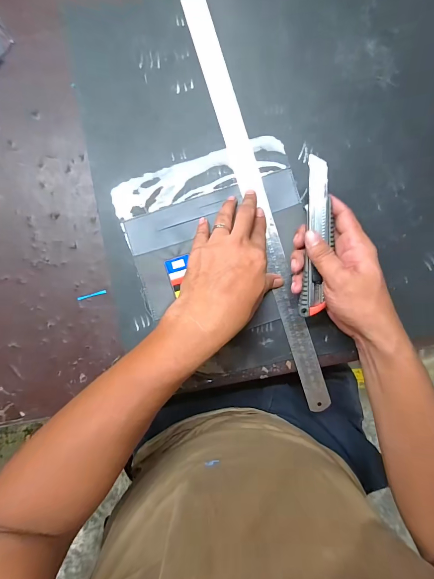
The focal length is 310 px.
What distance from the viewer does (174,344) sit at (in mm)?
274

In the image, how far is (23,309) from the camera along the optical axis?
0.404m

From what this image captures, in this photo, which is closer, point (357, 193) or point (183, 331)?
point (183, 331)

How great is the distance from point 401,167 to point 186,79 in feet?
0.950

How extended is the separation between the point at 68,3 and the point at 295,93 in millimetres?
295

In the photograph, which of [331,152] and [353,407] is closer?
[331,152]

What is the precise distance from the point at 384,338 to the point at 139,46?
0.436 m

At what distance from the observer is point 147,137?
0.384 meters

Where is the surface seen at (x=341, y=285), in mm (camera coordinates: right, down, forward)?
(120, -4, 284)

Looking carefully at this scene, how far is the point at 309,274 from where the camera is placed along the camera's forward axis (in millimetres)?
327

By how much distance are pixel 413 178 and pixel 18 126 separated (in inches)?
19.34

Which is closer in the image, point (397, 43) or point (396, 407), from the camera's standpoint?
point (396, 407)

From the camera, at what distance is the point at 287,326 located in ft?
1.251

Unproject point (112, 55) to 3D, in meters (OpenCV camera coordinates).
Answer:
(-0.126, -0.287, 0.378)

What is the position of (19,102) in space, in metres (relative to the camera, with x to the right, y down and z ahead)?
(-0.237, -0.227, 0.386)

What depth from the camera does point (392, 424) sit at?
30.7cm

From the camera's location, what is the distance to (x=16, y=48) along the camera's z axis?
381 mm

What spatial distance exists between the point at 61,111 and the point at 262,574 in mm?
503

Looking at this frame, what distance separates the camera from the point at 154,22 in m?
0.371

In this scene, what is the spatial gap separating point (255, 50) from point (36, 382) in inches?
19.42

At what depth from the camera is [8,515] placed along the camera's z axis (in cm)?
26.9
